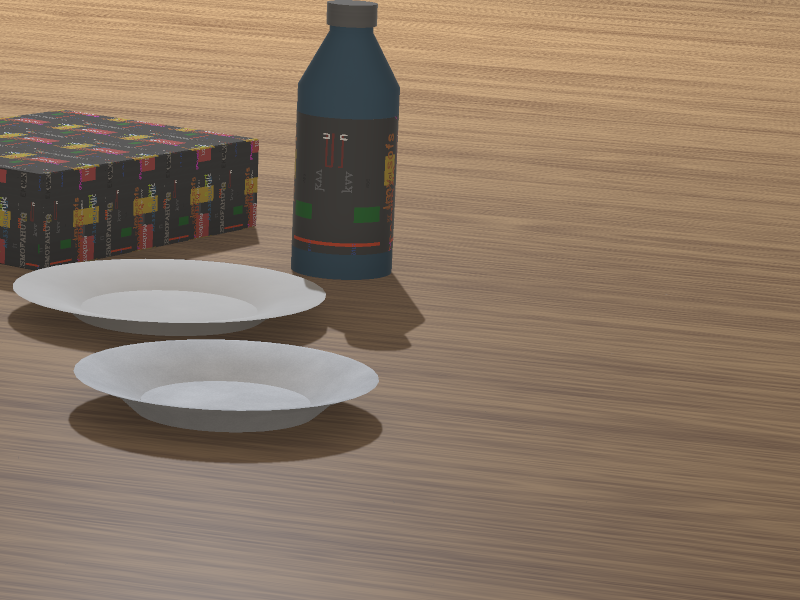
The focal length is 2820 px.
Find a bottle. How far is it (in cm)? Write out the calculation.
Pixel: (346, 152)
Opposite edges: (296, 138), (397, 142)
Size in pixels = sqrt((397 - 296)**2 + (142 - 138)**2) = 101 px
Actual size ~ 6.0 cm
Distance = focal length * actual size / size in pixels = 2820 * 6.0 / 101 = 167.5 cm
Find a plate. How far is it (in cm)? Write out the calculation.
Pixel: (169, 295)
Opposite edges: (22, 297), (324, 297)
Size in pixels = 324 - 22 = 302 px
Actual size ~ 16.4 cm
Distance = focal length * actual size / size in pixels = 2820 * 16.4 / 302 = 153.1 cm
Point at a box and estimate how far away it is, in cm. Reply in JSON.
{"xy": [116, 186], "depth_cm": 169.9}
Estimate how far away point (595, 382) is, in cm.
144.1
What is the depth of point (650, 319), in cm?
159.9
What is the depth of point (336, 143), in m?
1.653
